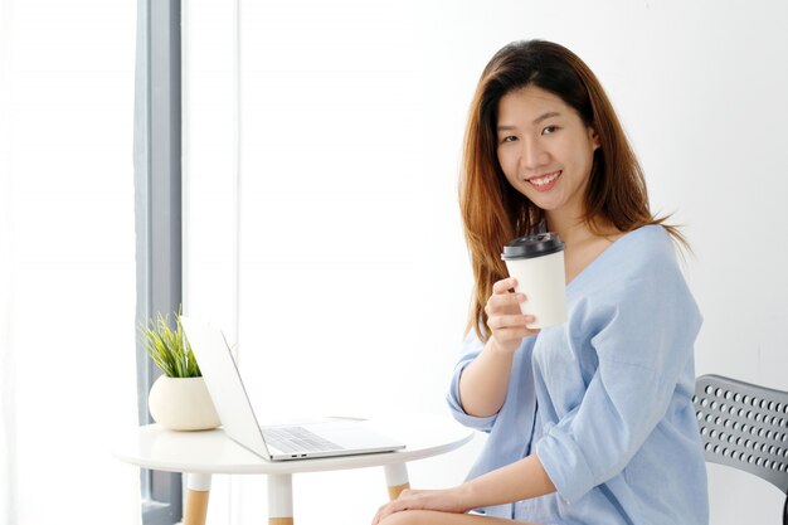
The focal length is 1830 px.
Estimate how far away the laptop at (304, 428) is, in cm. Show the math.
Endpoints: (179, 317), (403, 449)
Physical size: about 39.7 cm
Apparent size = sqrt((403 - 179)^2 + (449 - 317)^2) = 260 px
Distance = focal length * physical size / apparent size = 1830 * 39.7 / 260 = 279.4 cm
